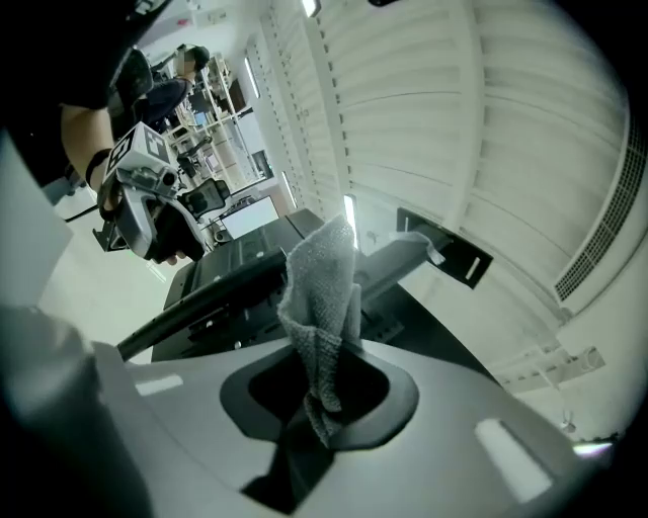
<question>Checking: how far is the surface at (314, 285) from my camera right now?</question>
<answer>Approximately 0.094 metres.</answer>
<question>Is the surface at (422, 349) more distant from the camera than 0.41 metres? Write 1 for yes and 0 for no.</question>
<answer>0</answer>
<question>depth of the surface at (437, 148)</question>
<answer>About 0.914 metres.</answer>
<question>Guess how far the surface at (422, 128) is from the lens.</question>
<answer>Approximately 0.923 metres.</answer>
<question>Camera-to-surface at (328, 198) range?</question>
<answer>Maybe 3.269 metres.</answer>
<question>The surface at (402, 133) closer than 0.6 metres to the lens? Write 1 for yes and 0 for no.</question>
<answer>0</answer>
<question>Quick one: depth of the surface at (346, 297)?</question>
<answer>About 0.094 metres from the camera.</answer>
